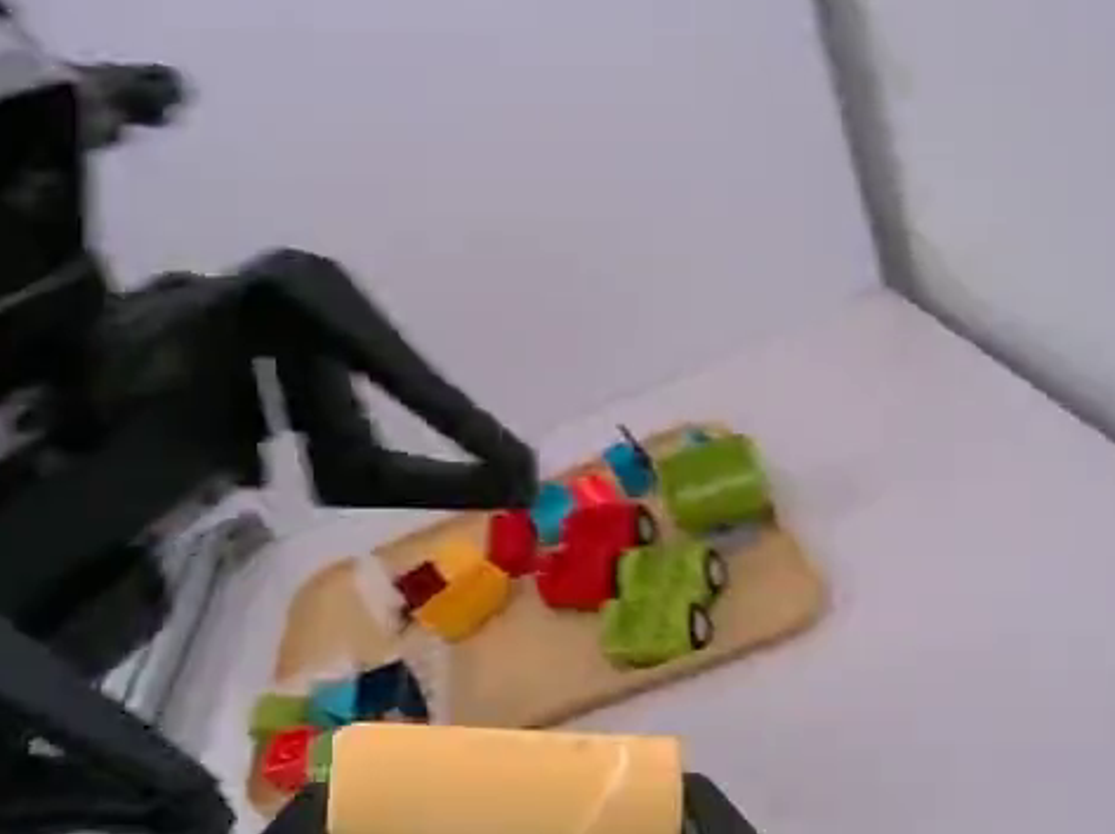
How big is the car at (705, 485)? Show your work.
Actual size ≈ 6.6 cm
Endpoints: (663, 496), (763, 471)
Size in the image = √((763 - 663)² + (496 - 471)²) = 103 px
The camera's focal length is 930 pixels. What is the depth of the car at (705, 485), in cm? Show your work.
Depth = focal length × actual size / size in the image = 930 × 6.6 / 103 = 59.6 cm
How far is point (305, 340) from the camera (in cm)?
22.6
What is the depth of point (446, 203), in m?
0.777
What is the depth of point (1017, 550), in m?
0.510
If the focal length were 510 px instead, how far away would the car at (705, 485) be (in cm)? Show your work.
Depth = focal length × actual size / size in the image = 510 × 6.6 / 103 = 32.7 cm
